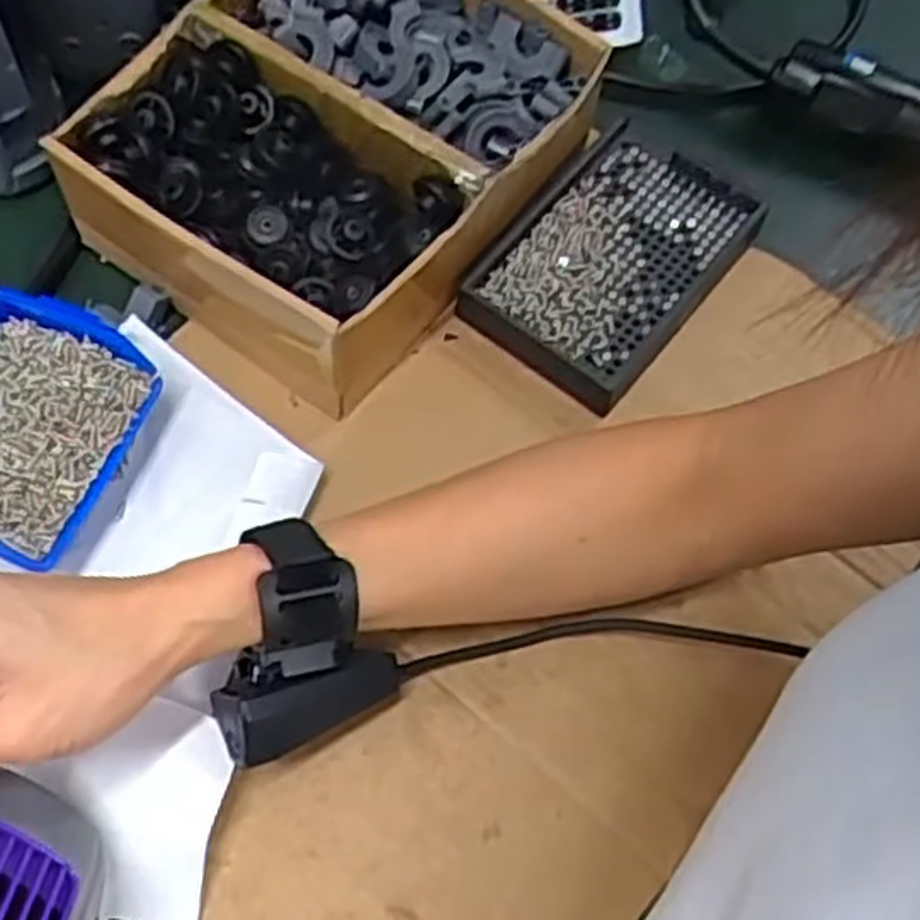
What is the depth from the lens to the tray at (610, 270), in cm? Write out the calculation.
Edge pixels: (693, 161), (523, 364)
True size across the line of sight ≈ 13.1 cm
Size in the image = √((693 − 523)² + (364 − 161)²) = 265 px
Focal length ≈ 1060 px
Depth = focal length × true size / size in the image = 1060 × 13.1 / 265 = 52.4 cm
